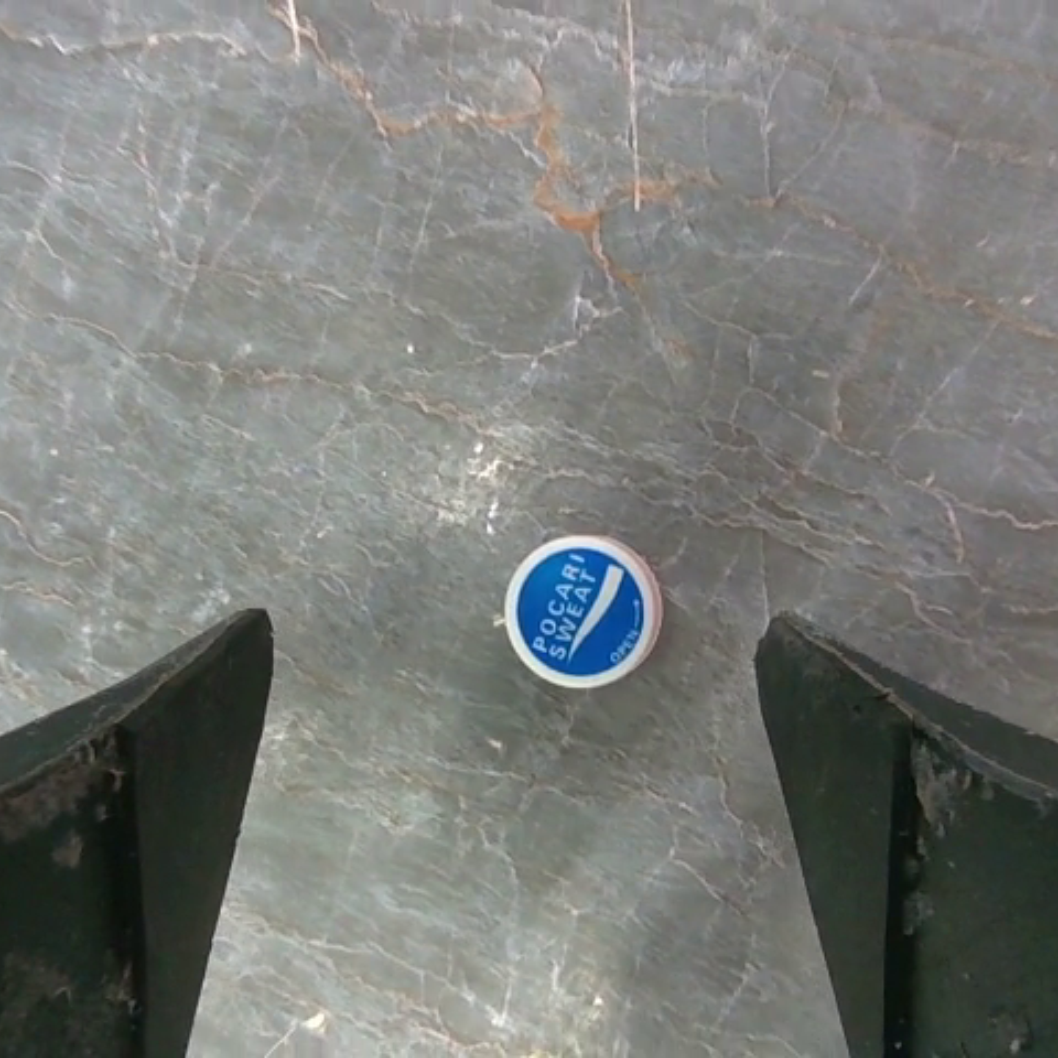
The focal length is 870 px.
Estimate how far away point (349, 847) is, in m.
0.187
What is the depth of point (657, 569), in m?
0.177
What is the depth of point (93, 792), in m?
0.086
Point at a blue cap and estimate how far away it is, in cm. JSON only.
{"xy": [585, 596], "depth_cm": 16.5}
